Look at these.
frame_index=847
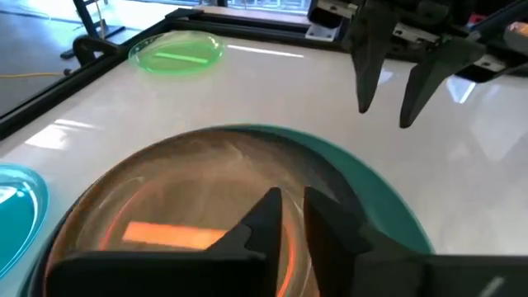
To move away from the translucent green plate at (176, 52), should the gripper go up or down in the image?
down
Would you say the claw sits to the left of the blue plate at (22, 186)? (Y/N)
N
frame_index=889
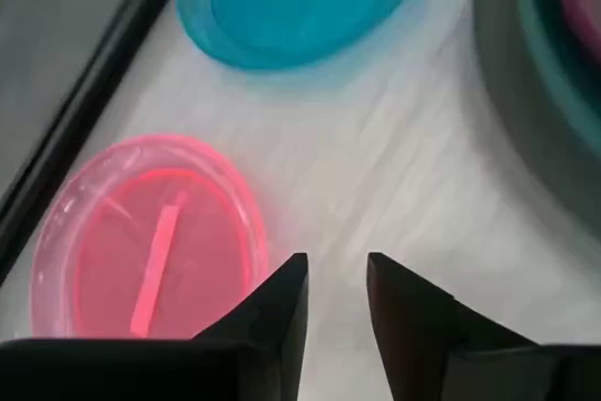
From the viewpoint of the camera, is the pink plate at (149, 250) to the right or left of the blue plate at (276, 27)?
left
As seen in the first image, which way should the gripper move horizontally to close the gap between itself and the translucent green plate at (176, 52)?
left
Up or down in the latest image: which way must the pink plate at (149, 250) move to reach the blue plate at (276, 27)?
up
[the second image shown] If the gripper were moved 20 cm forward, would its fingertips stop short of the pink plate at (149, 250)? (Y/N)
N
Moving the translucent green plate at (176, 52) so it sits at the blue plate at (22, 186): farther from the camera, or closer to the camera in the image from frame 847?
closer
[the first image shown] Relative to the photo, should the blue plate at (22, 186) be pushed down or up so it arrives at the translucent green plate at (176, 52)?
up
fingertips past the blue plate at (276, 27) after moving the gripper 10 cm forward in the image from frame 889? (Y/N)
N
